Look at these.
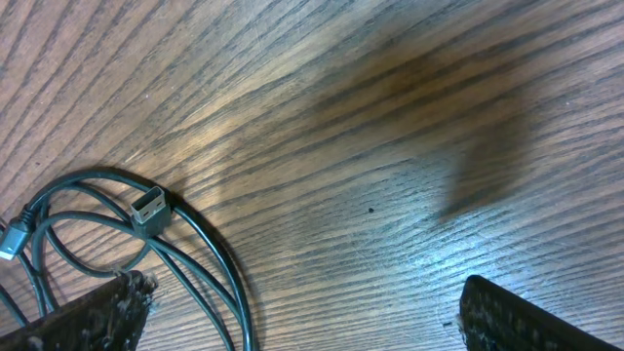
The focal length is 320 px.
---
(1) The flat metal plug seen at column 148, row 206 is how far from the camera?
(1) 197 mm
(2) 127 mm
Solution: 2
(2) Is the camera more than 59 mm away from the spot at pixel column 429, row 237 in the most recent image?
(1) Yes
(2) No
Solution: 1
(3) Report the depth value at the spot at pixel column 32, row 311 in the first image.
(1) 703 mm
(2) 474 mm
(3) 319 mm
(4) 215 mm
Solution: 4
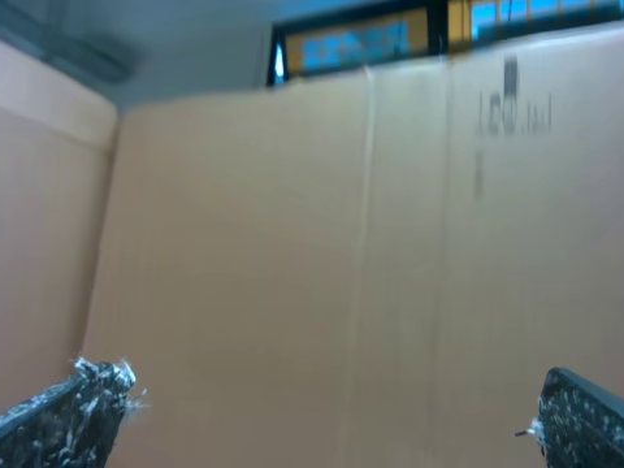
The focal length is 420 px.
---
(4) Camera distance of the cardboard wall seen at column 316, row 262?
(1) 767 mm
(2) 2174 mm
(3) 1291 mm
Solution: 1
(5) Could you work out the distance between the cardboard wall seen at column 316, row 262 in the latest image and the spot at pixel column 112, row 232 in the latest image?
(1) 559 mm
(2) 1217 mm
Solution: 1
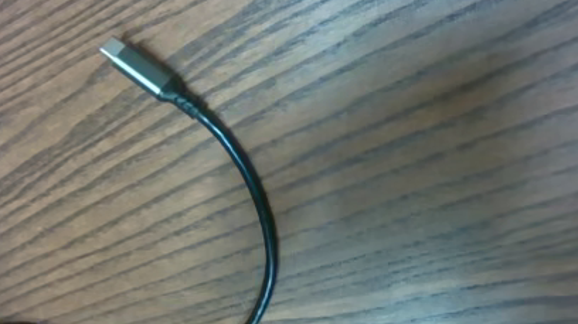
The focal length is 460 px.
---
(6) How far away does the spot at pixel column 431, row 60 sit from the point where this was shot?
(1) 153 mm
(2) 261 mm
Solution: 1
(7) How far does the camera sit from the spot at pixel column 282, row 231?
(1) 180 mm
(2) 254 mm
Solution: 1
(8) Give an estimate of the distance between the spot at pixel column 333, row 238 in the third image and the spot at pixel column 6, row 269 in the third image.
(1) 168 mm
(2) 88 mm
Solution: 1
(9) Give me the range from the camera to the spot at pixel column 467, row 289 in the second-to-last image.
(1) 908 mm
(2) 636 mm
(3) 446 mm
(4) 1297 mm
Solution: 2
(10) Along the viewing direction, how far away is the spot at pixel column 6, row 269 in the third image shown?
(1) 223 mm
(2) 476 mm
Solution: 1
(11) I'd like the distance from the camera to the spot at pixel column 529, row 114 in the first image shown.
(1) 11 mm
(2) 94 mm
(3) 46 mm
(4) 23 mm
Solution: 2
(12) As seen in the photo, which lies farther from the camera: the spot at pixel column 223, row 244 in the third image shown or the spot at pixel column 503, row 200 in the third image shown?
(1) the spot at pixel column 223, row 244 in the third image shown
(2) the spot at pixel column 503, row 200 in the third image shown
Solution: 1
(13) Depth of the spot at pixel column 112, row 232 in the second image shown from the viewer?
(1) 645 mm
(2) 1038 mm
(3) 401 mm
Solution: 2
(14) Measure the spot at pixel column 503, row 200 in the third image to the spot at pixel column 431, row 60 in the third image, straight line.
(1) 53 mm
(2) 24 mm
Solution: 1
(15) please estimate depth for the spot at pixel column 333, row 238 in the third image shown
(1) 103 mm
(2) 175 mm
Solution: 2
